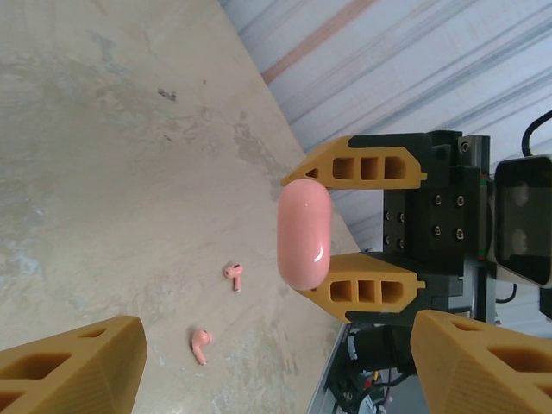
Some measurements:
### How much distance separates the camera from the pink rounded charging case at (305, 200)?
12.5 centimeters from the camera.

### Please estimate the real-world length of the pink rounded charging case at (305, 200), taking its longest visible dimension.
Estimated 4.3 centimeters.

